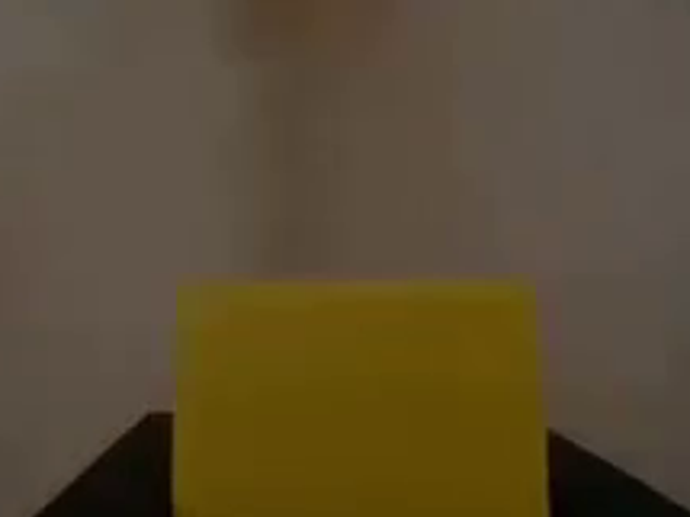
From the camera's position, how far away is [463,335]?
8.2cm

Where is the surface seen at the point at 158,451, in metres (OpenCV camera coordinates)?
(-0.017, 0.018, 0.094)

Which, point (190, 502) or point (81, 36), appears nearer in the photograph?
point (190, 502)

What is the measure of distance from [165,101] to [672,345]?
0.265 ft

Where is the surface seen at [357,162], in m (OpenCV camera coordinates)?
(0.002, -0.014, 0.151)

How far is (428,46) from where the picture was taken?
0.155 m

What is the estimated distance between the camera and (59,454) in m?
0.144

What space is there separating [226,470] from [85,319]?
77 millimetres

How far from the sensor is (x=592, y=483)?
3.53 inches

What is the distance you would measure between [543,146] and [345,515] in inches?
3.30

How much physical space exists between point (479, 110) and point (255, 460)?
8.6 centimetres

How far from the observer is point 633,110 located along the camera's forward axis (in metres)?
0.149

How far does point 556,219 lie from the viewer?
5.74 inches

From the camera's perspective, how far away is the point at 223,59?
6.25 inches

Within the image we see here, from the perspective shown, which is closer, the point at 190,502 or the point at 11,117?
the point at 190,502

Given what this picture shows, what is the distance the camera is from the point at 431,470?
0.079 m

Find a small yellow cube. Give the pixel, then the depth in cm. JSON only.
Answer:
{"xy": [357, 464], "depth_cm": 7.9}

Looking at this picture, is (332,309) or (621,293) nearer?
(332,309)
